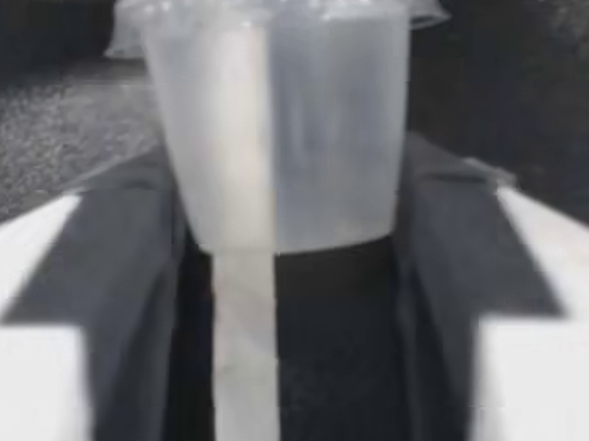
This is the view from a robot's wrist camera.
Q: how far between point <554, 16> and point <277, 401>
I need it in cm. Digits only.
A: 7.0
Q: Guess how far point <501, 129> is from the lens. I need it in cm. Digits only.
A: 15.7
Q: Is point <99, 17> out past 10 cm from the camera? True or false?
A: True
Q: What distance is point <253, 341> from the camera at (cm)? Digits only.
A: 15.0
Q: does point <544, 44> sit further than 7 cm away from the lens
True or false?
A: True
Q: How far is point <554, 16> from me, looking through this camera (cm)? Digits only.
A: 16.2
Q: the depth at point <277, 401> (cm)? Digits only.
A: 14.9
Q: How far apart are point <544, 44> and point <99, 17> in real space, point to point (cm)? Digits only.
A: 6.7
